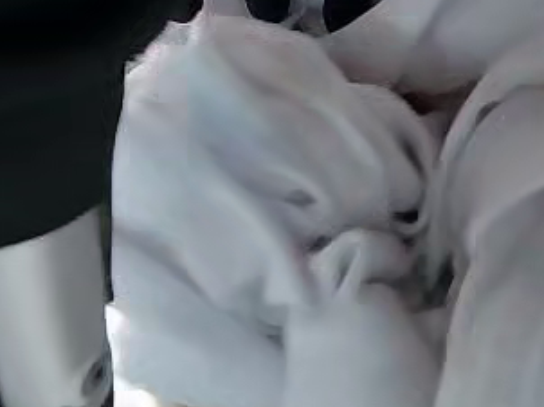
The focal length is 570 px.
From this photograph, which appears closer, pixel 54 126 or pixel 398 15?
pixel 54 126

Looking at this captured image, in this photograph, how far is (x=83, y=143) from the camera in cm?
6.7

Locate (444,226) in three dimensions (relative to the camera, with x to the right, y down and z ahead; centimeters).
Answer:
(3.5, 0.4, 11.7)

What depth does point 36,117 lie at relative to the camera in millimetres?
61

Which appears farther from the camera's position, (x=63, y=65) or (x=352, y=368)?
(x=352, y=368)

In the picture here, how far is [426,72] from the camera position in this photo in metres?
0.132

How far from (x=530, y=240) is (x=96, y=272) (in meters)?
0.077

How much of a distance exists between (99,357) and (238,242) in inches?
1.65

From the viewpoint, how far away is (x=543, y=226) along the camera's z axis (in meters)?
0.106

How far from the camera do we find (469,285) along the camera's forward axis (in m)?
0.109

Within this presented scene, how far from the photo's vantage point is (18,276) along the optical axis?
0.242ft

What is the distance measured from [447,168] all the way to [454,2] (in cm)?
3.9

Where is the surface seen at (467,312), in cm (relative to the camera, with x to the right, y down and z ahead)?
(3.7, 2.0, 10.9)

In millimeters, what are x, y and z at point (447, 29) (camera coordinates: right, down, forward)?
(40, -40, 128)

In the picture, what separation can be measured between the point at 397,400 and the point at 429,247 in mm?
32

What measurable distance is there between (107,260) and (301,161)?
1.96 inches

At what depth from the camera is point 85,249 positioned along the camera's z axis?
7.7cm

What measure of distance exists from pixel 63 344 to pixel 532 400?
0.081m

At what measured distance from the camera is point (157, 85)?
0.122 meters

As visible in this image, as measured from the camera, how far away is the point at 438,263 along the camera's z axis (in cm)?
12.1

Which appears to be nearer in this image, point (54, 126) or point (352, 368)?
point (54, 126)
